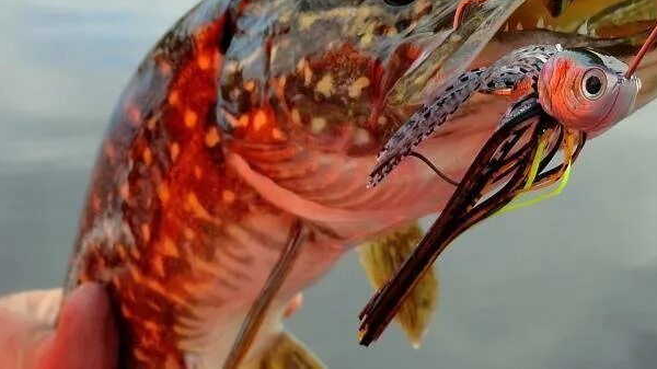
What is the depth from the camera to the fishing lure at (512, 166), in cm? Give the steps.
Edge pixels: (359, 319), (640, 81)
Actual span across the view ≈ 6.9 cm
Span in pixels = √((640 - 359)² + (319 - 81)²) = 368 px
Focal length ≈ 3630 px
Distance = focal length × actual span / span in pixels = 3630 × 6.9 / 368 = 68.1 cm
